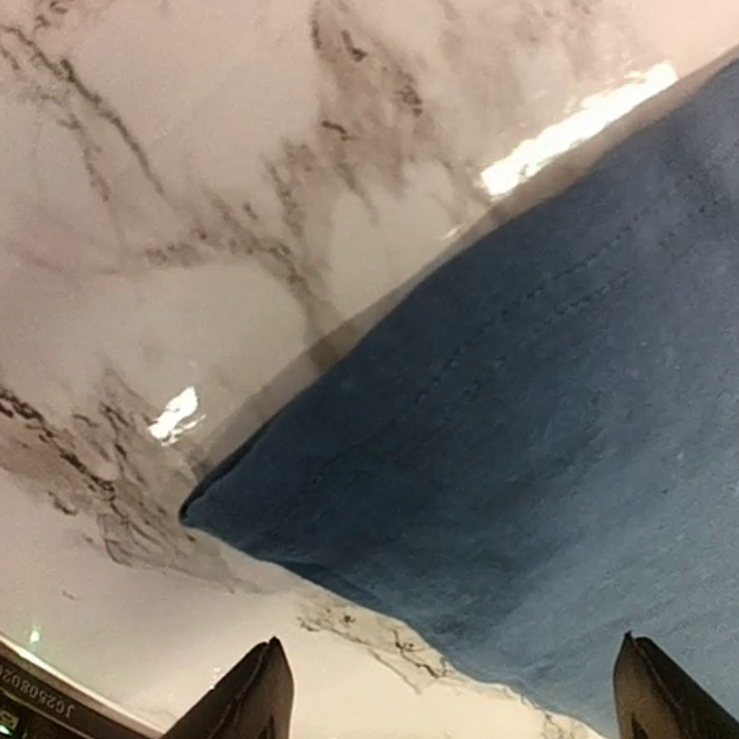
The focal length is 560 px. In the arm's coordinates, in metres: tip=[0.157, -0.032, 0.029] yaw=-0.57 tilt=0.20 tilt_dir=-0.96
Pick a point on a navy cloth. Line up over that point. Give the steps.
Navy cloth: pixel (665, 413)
Spot straight below the gripper: (431, 579)
Offset right in the image ≈ 0.049 m
Offset up in the image ≈ 0.034 m
Image right, in the arm's axes = (cos(yaw), sin(yaw)) = (cos(-0.57), sin(-0.57)) = (0.842, -0.540)
Image up, in the arm's axes = (-sin(yaw), cos(yaw)) = (0.540, 0.842)
Move = offset right × image right + offset up × image up = 0.049 × (0.842, -0.540) + 0.034 × (0.540, 0.842) = (0.060, 0.002) m
Target = tip + move = (0.157, -0.032) + (0.060, 0.002) = (0.217, -0.030) m
Length of the move = √(0.060² + 0.002²) = 0.060 m
Lined up before moving (within 0.02 m)? 0.060 ≥ 0.02, so no
